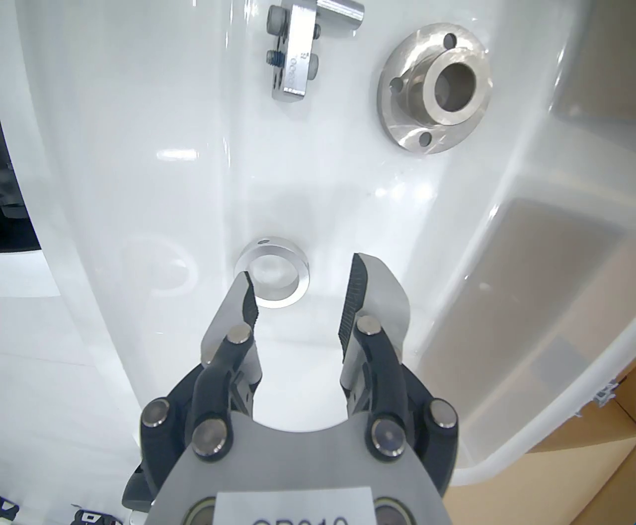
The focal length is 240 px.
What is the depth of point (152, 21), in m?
0.103
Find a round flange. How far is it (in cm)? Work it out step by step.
Position in the image: (436, 82)
Edge pixels: (391, 137), (477, 40)
Size in pixels = √((477 − 391)² + (137 − 40)²) = 130 px
Physical size ≈ 6.3 cm
Depth = focal length × physical size / size in pixels = 240 × 6.3 / 130 = 11.6 cm
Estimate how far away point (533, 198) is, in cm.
11.9
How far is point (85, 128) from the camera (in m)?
0.123
